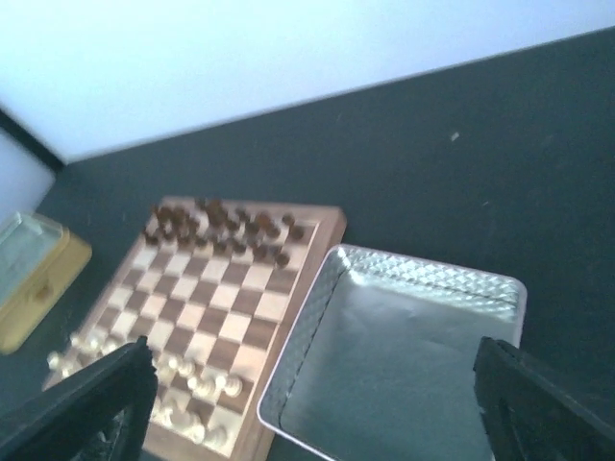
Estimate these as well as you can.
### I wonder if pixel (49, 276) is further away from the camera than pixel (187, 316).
Yep.

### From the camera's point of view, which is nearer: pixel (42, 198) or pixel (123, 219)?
Pixel (123, 219).

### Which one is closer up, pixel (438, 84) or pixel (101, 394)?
Pixel (101, 394).

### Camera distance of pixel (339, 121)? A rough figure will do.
56 cm.

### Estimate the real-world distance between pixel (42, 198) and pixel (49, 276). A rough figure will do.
40 cm.

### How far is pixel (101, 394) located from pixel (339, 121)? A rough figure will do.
53 cm.

